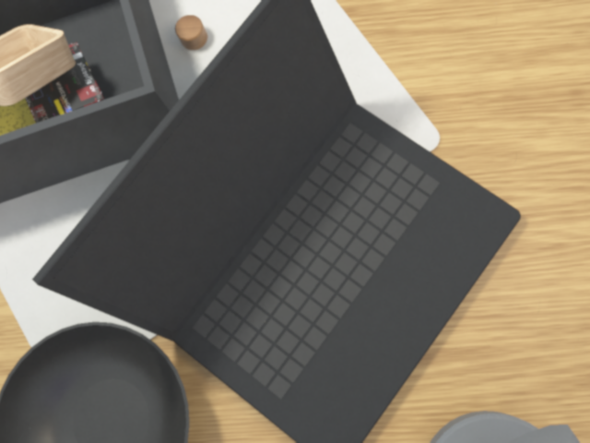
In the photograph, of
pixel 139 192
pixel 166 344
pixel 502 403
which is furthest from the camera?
pixel 166 344

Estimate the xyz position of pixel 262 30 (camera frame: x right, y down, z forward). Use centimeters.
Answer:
(-2.6, -15.0, 47.3)

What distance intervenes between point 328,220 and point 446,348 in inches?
6.69

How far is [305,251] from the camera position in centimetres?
59.9

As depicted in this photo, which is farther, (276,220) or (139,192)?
(276,220)

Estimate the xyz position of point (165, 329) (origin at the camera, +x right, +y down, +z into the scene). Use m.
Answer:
(-0.124, 0.104, 0.576)

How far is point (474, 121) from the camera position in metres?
0.628

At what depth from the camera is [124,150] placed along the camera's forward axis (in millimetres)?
629

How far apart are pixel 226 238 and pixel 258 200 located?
0.048 meters

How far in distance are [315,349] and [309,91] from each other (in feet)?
0.803

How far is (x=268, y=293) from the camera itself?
593 millimetres

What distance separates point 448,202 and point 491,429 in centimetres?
21.5

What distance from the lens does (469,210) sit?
1.945ft

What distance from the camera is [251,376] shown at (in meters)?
0.578

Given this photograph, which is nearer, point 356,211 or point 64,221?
point 356,211

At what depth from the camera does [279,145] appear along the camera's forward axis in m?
0.565

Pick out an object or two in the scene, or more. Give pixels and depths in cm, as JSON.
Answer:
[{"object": "cylinder", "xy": [191, 32], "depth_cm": 65.2}, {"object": "laptop", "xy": [286, 234], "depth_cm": 60.5}, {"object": "tray", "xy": [18, 71], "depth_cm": 55.2}]

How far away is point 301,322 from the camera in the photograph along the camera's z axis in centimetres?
58.4
